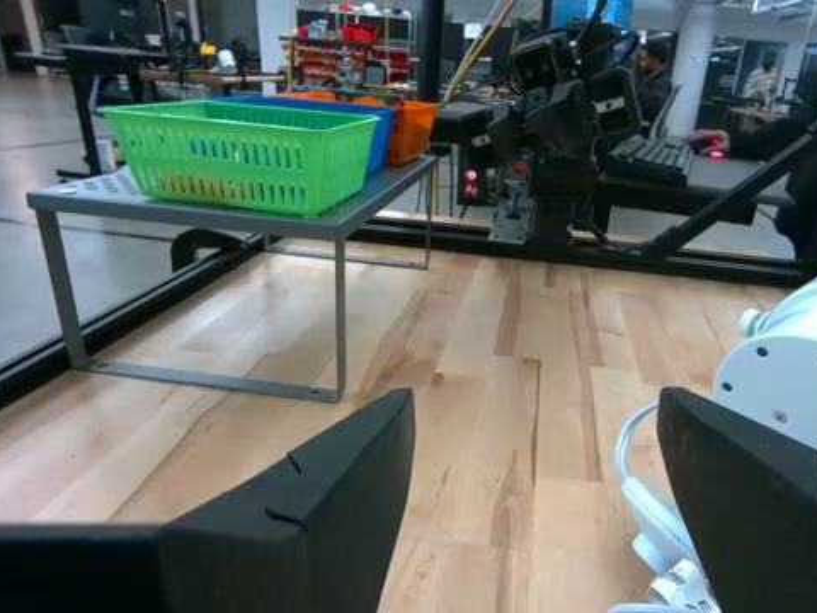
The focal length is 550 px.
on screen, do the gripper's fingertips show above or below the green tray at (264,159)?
Below.
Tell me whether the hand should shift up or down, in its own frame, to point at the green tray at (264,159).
Up.
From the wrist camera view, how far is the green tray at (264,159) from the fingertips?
29.5 centimetres.
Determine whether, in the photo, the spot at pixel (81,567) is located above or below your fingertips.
Below.
